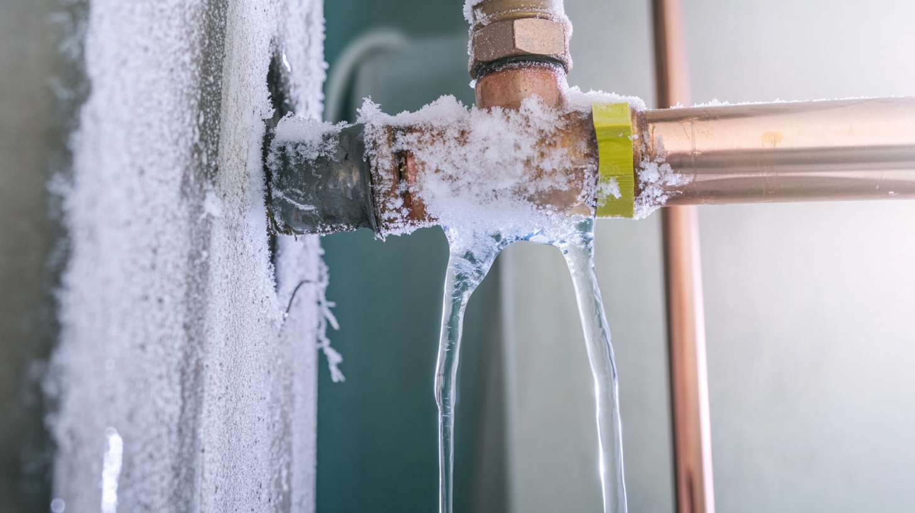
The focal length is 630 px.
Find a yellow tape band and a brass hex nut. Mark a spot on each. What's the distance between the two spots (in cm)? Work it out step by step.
Yellow tape band: at (614, 159), depth ≈ 13.9 cm
Brass hex nut: at (520, 41), depth ≈ 15.0 cm
Offset across the image ≈ 3.6 cm
Depth offset = 15.0 − 13.9 = 1.1 cm
Straight-line distance = √(offset across the image² + depth offset²) = √(3.6² + 1.1²) = 3.8 cm
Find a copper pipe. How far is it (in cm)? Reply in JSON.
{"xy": [521, 86], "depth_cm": 15.0}
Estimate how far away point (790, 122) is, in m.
0.138
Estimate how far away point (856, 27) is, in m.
0.214
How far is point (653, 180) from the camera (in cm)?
14.1
